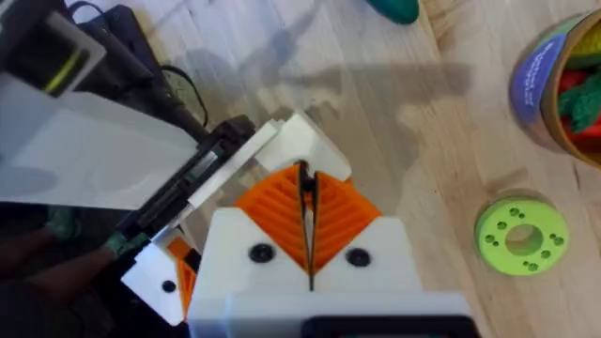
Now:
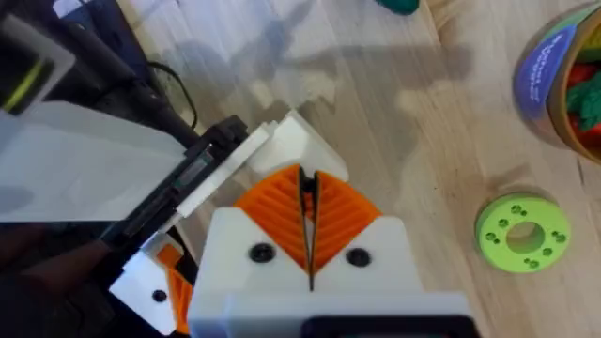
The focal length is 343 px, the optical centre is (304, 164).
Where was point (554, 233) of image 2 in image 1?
[552, 235]
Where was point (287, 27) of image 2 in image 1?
[293, 36]
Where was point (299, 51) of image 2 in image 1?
[304, 60]
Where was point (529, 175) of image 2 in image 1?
[526, 179]
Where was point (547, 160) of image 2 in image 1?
[543, 164]
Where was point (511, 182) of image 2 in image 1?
[509, 186]
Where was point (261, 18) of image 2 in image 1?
[269, 27]
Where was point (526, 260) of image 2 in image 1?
[525, 262]
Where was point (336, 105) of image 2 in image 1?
[340, 109]
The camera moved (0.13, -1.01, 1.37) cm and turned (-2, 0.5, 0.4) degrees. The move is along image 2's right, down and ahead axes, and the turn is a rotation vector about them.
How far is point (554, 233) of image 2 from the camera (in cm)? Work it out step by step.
In image 1: (552, 235)
Lens distortion: small
With the camera's turn undone = (552, 235) rotated by (2, -0.5, -0.4) degrees = (546, 221)
Disparity in y = 221 - 233 = -12 px
Pixels from centre = 221 - 164 = 57 px
Depth = (focal length * move down - pixels from centre * move ahead) / disparity = (343 * (-1.01) - 57 * 1.37) / (-12) = (-346.43 - 78.09) / (-12) = -424.52 / (-12) = 35.4 cm
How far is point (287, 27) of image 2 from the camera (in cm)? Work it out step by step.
In image 1: (293, 36)
Lens distortion: small
With the camera's turn undone = (293, 36) rotated by (2, -0.5, -0.4) degrees = (289, 22)
Disparity in y = 22 - 27 = -5 px, too small to triangulate
Depth ≈ 35.0 cm
